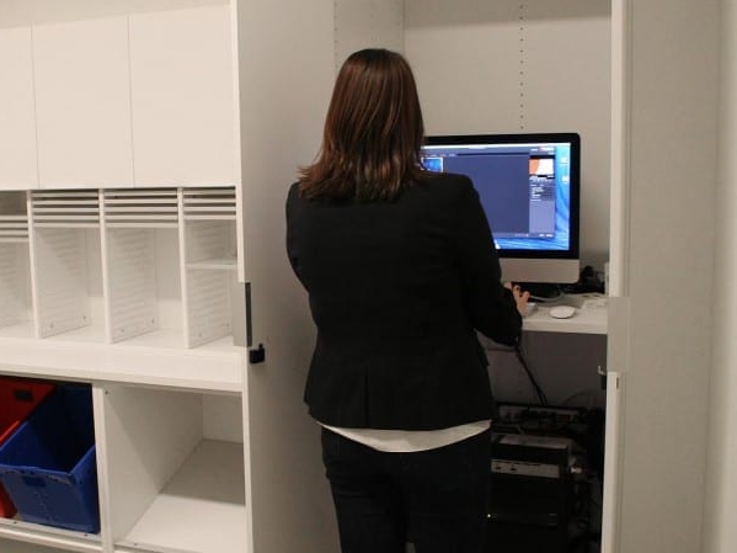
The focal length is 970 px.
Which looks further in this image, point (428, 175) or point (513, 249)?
point (513, 249)

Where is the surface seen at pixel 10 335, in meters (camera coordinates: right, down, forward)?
(-1.29, 0.21, 3.39)

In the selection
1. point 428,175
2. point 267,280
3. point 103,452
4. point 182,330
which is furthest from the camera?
point 182,330

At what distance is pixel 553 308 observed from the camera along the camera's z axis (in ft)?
8.21

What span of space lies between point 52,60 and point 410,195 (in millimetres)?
1705

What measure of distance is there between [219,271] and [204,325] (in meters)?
0.20

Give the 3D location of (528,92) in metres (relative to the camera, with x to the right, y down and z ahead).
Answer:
(0.47, -0.55, 2.95)

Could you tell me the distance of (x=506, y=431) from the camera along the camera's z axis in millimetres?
2682

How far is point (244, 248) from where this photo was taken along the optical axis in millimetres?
2181

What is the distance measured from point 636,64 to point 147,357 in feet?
5.37

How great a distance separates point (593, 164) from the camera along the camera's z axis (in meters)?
2.90

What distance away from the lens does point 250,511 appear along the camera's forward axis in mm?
2233

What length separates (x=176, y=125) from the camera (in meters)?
2.94

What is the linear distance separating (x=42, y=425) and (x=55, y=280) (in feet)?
1.77

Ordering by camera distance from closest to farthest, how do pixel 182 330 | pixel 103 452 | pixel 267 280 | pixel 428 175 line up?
pixel 428 175
pixel 267 280
pixel 103 452
pixel 182 330

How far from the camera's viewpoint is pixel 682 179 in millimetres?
2389

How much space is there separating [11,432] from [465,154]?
1640 mm

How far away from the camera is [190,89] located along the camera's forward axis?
291 cm

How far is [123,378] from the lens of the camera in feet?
9.01

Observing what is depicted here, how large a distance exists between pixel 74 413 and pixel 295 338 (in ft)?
4.23

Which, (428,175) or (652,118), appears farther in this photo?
(652,118)

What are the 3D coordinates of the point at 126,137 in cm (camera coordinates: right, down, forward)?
(-76, -44, 300)
